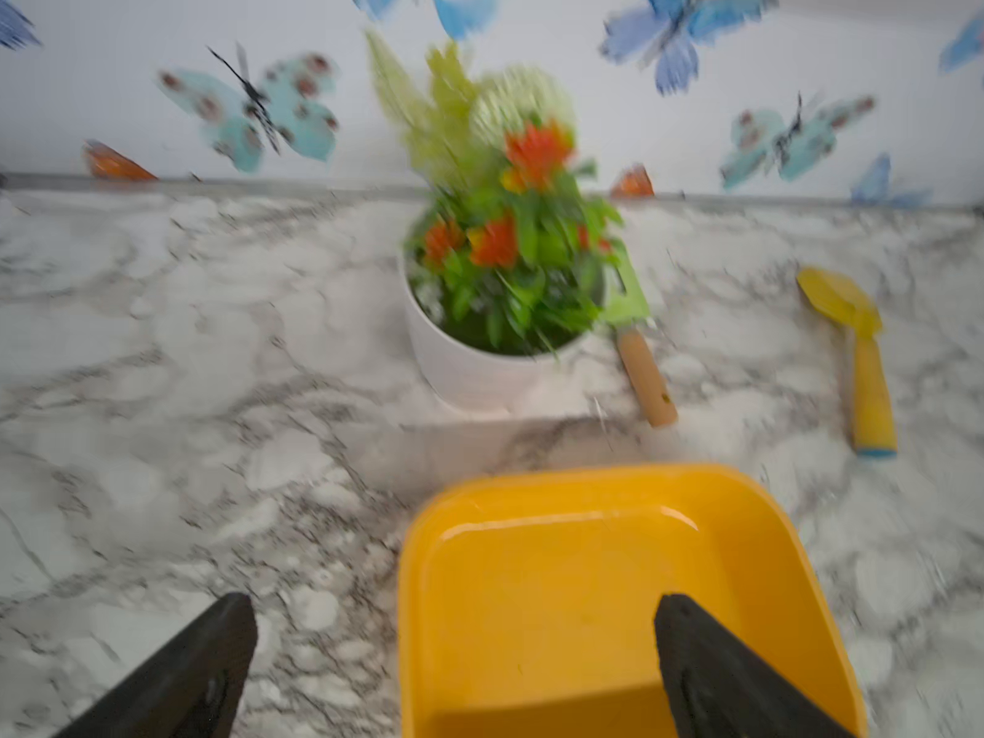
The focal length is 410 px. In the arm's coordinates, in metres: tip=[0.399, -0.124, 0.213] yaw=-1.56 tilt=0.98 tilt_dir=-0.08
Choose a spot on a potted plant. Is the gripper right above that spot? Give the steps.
Potted plant: pixel (511, 249)
Going straight down, the gripper lands at: (412, 615)
Error right in the picture ≈ 0.039 m
Error up in the picture ≈ 0.156 m
Picture right, in the arm's axes = (cos(yaw), sin(yaw)) = (cos(-1.56), sin(-1.56)) = (0.011, -1.000)
Picture up, in the arm's axes = (-sin(yaw), cos(yaw)) = (1.000, 0.011)
Move = error right * picture right + error up * picture up = 0.039 * (0.011, -1.000) + 0.156 * (1.000, 0.011) = (0.156, -0.037) m
Target = tip + move = (0.399, -0.124) + (0.156, -0.037) = (0.555, -0.161) m
Distance to move = sqrt(0.156^2 + (-0.037)^2) = 0.160 m
Lined up (within 0.02 m)? 0.160 >= 0.02, so no
